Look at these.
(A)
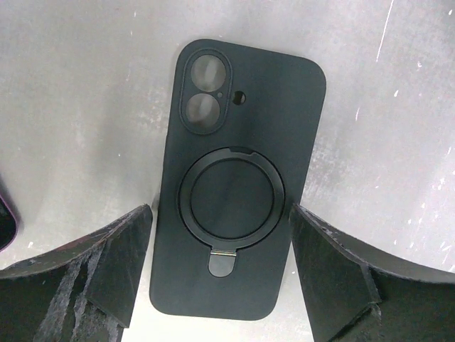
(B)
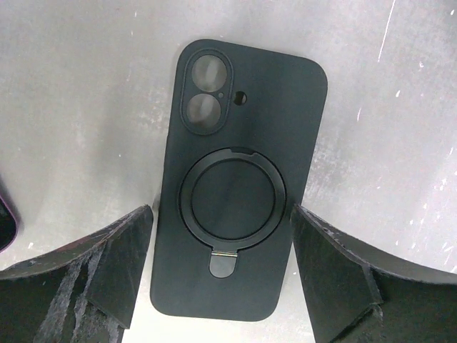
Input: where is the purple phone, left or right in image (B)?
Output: Left
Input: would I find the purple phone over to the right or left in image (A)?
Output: Left
